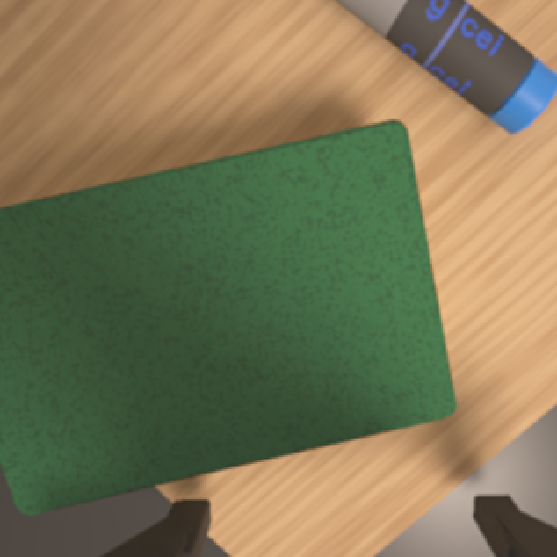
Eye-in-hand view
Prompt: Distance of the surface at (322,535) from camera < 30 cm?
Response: yes

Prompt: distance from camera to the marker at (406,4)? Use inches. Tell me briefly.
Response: The marker at (406,4) has a depth from the camera of 4.6 in.

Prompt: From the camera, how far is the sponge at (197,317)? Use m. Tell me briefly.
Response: The range from the camera to the sponge at (197,317) is 0.113 m.

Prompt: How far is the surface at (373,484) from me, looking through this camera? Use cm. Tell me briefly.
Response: Seen from the camera, the surface at (373,484) lies at a depth of 14.8 cm.

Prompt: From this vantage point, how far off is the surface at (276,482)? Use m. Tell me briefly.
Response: The distance from the camera to the surface at (276,482) is 0.149 m.

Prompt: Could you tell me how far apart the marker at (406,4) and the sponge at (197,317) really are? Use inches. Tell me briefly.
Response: The distance of the marker at (406,4) from the sponge at (197,317) is about 3.5 in.

